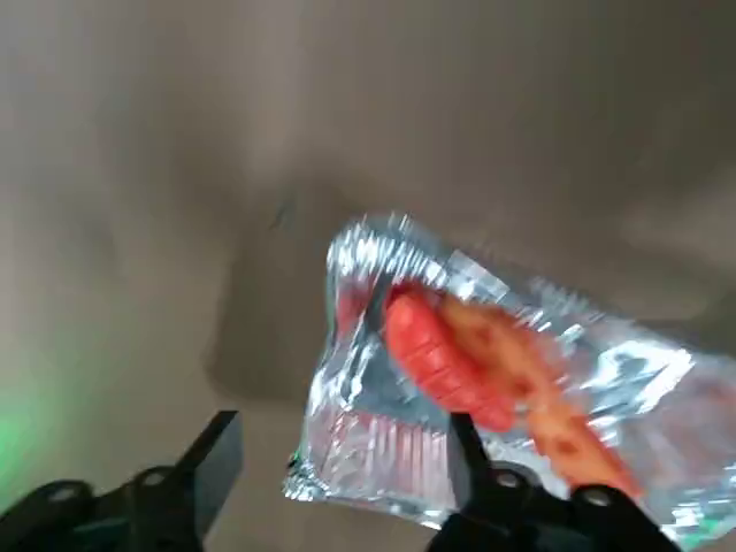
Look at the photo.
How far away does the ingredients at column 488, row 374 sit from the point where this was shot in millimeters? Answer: 214 millimetres
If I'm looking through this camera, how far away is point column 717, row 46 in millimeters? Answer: 159 millimetres
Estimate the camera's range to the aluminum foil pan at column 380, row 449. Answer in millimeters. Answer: 201 millimetres
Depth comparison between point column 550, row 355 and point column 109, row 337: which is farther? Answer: Point column 109, row 337
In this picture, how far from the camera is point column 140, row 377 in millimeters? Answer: 261 millimetres
